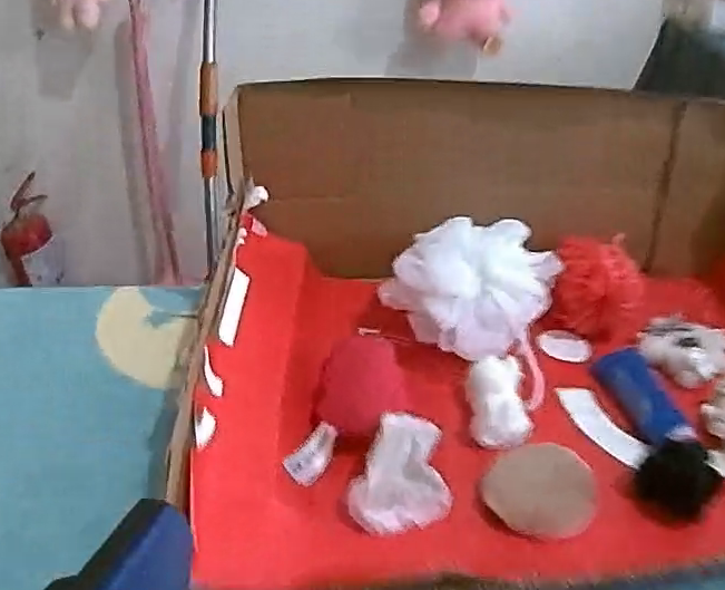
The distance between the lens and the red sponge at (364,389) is 33.8 cm.
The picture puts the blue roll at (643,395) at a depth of 34.7 cm.
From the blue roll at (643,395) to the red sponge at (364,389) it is 15.2 cm.
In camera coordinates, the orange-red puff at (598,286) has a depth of 38.5 cm.
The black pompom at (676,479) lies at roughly 28.5 cm from the camera.
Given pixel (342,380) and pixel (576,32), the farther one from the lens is pixel (576,32).
